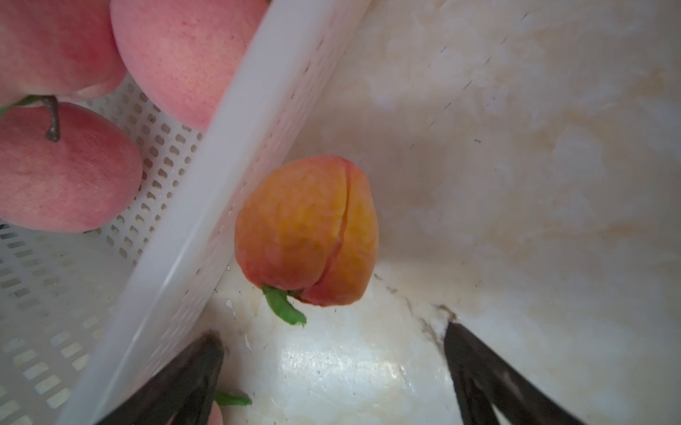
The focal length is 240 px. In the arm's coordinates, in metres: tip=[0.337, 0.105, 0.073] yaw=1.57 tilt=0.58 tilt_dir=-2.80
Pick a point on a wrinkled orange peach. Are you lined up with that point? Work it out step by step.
Wrinkled orange peach: pixel (306, 238)
Spot straight below the gripper: (355, 296)
Gap right in the image: about -0.010 m
Gap up in the image: about 0.039 m
Image right, in the arm's axes = (cos(yaw), sin(yaw)) = (cos(1.57), sin(1.57)) = (0.001, 1.000)
Image up, in the arm's axes = (-sin(yaw), cos(yaw)) = (-1.000, 0.001)
Move = gap right * image right + gap up * image up = -0.010 * (0.001, 1.000) + 0.039 * (-1.000, 0.001) = (-0.039, -0.010) m
Target = tip + move = (0.337, 0.105) + (-0.039, -0.010) = (0.298, 0.095) m
Length of the move = sqrt((-0.039)^2 + (-0.010)^2) = 0.040 m
Lined up (within 0.02 m)? 0.040 >= 0.02, so no
